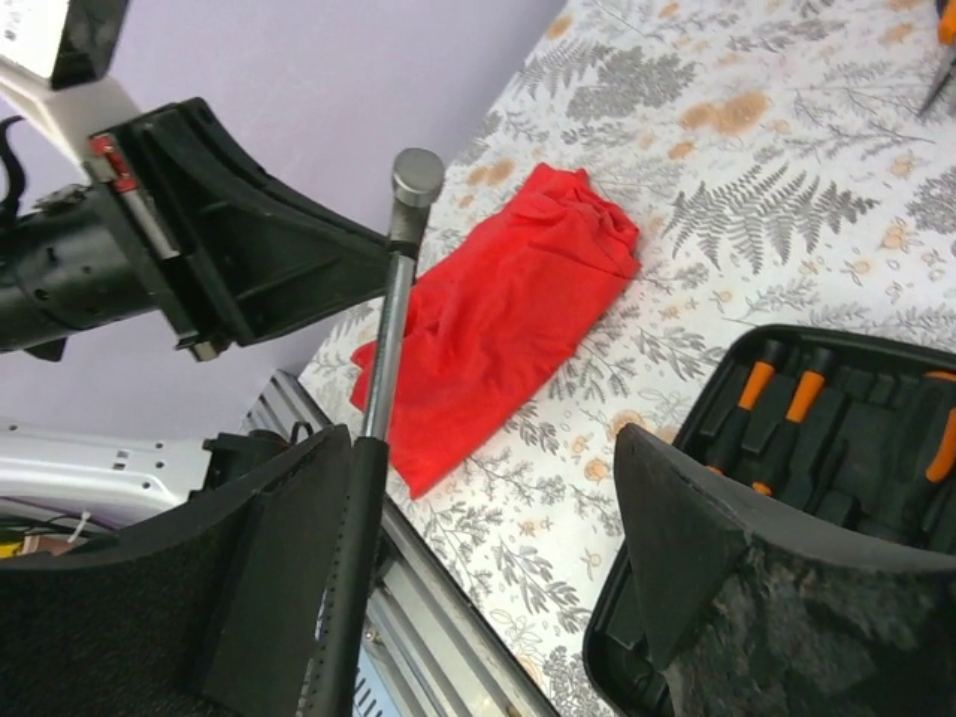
Which direction, left or right, would you tug the tool case located at (834, 421) to get it farther from the middle of the image?
right
Would shoving the tool case located at (834, 421) rightward bring it closer to the middle of the picture?
no
